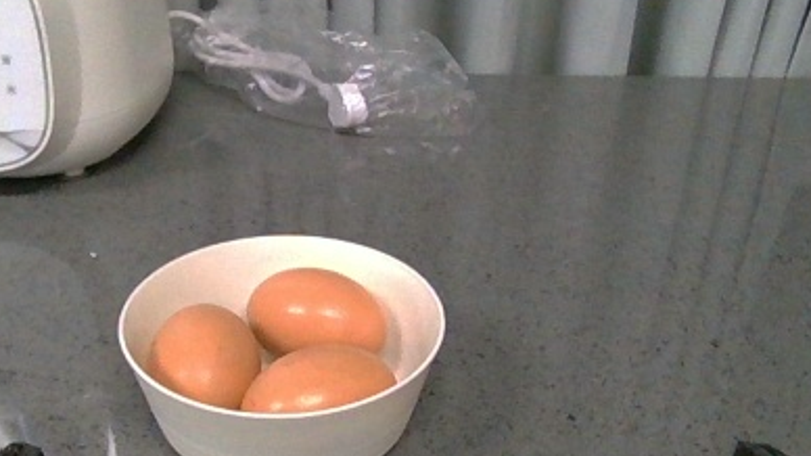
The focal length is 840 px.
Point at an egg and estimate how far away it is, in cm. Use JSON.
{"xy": [205, 352], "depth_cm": 29.8}
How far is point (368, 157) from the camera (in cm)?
56.1
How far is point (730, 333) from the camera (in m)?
0.374
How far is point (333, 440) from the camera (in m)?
0.273
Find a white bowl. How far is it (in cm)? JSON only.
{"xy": [247, 448], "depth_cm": 27.3}
